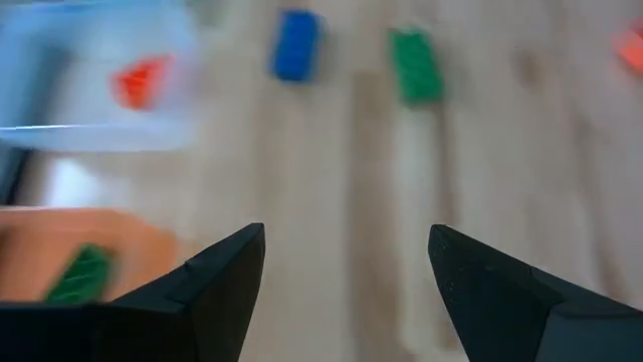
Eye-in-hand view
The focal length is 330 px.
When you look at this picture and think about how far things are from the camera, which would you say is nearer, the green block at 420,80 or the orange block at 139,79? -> The green block
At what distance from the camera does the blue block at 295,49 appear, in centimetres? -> About 29.0 cm
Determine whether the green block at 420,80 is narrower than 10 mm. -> No
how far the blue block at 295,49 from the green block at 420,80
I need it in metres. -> About 0.113 m
